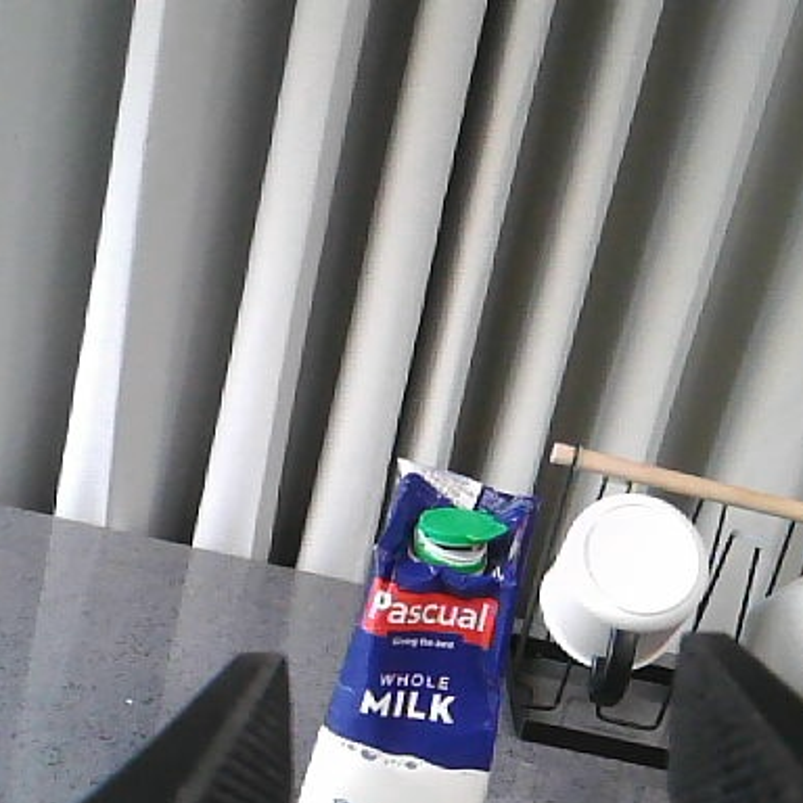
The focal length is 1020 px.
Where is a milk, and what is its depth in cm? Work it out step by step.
Position in the image: (406, 753)
Edges: (328, 708), (494, 753)
Size in the image = √((494 - 328)² + (753 - 708)²) = 172 px
True size ≈ 6.6 cm
Distance = focal length · true size / size in the image = 1020 · 6.6 / 172 = 39.1 cm
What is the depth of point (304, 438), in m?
0.822
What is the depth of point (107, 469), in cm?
78.4
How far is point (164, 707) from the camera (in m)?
0.580
